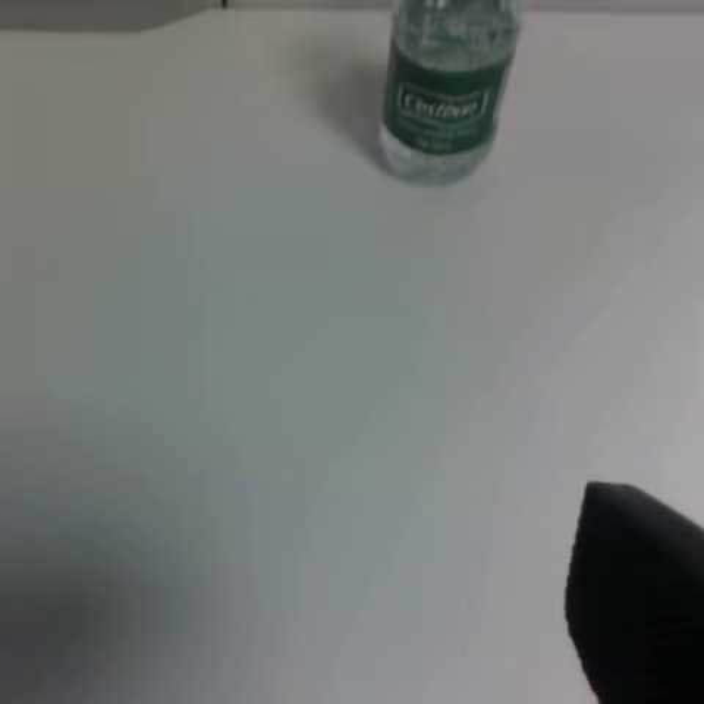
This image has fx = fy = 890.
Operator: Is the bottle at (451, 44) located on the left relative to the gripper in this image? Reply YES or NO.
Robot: NO
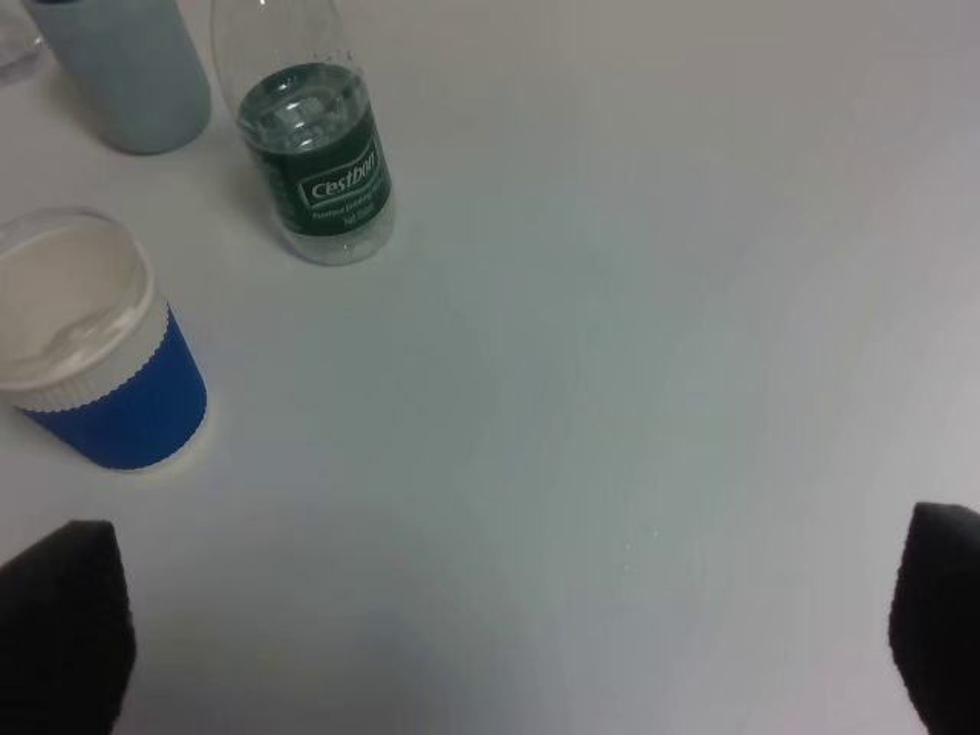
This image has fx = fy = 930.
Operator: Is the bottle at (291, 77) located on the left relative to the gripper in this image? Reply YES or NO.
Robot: YES
